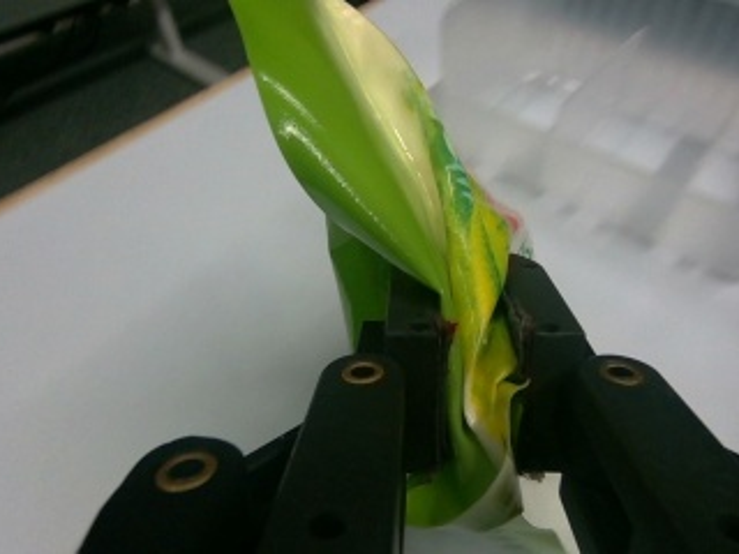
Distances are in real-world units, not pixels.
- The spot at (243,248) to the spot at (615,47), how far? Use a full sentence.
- Measured in 3D, the distance from the spot at (243,248) to the spot at (615,47) is 29.7 centimeters.
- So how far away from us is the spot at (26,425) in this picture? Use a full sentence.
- Relative to the camera, the spot at (26,425) sits at a depth of 24.6 centimeters.
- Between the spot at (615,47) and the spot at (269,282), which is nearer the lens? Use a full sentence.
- Of the spot at (615,47) and the spot at (269,282), the one nearer the lens is the spot at (269,282).
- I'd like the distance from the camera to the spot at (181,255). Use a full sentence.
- The photo places the spot at (181,255) at a depth of 30.8 centimeters.
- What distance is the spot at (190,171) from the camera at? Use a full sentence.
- From the viewpoint of this photo, the spot at (190,171) is 35.6 centimeters away.
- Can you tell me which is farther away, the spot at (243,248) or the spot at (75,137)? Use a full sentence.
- Of the spot at (243,248) and the spot at (75,137), the more distant from the viewpoint is the spot at (75,137).
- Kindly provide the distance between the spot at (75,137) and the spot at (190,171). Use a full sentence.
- A straight line from the spot at (75,137) to the spot at (190,171) would be 141.1 centimeters long.
